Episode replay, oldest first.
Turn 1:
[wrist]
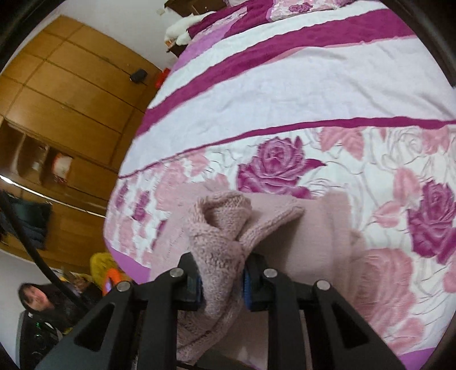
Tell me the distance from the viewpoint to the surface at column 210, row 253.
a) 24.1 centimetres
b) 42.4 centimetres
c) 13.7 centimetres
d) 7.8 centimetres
d
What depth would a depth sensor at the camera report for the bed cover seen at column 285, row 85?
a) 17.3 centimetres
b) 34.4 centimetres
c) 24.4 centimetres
c
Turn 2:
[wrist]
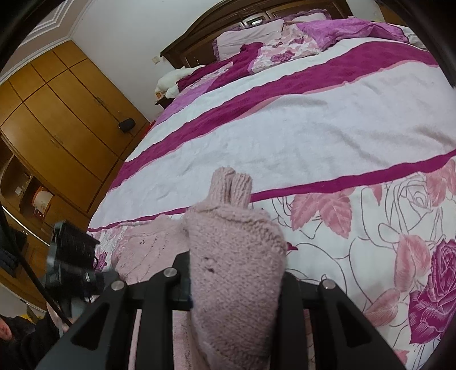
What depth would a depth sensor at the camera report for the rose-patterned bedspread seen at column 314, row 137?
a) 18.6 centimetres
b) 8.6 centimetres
a
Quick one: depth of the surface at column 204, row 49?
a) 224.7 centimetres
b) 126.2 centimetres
b
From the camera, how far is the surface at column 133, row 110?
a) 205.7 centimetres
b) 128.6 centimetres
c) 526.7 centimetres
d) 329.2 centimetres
a
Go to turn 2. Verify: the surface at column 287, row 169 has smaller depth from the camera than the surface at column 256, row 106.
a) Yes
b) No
a
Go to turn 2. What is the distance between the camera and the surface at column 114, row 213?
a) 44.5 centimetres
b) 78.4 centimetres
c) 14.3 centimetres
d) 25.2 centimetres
a
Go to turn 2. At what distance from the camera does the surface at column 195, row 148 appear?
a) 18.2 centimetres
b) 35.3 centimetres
b
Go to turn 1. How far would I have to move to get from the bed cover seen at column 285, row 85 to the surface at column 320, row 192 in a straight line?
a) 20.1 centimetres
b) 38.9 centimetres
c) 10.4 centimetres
a
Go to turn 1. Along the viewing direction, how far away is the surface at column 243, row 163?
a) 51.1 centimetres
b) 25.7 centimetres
b
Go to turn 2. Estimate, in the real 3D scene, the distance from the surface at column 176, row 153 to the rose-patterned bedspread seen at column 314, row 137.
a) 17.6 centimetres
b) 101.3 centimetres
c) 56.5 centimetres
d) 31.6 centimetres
d
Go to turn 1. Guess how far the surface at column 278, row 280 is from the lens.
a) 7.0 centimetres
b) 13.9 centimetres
a
